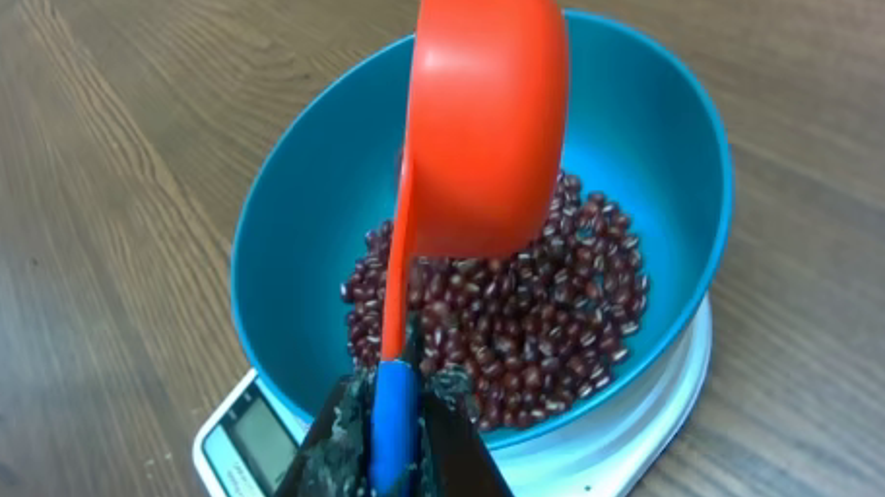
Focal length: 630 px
What's the remaining forward stroke to the bowl at (643, 136) (metres)? Answer in a sentence.
Along the gripper's pointing direction, the bowl at (643, 136) lies ahead of the fingertips by 0.146 m.
How far laterally do the gripper fingers have to travel to be aligned with the scale at (569, 470) (metres)? Answer in a sentence.
The lateral shift required before the jaws line up with the scale at (569, 470) is 0.053 m to the right.
From the hand camera, give the scale at (569, 470)'s vertical offset from the gripper centerline. Give it in metres. Answer in a sentence.
For the arm to point straight at the scale at (569, 470), its up/down shift in the gripper's own frame is 0.106 m down.
Tool tip moves 0.02 m along its heading. Still short of the scoop at (488, 92) afterwards? (Y/N)
Y
To point the jaws dead-on at the scoop at (488, 92), how much should they move horizontally and vertically in the gripper's frame (metres)? Answer in a sentence.
For the TCP to aim directly at the scoop at (488, 92), the required in-plane correction is 0.013 m to the right and 0.039 m up.
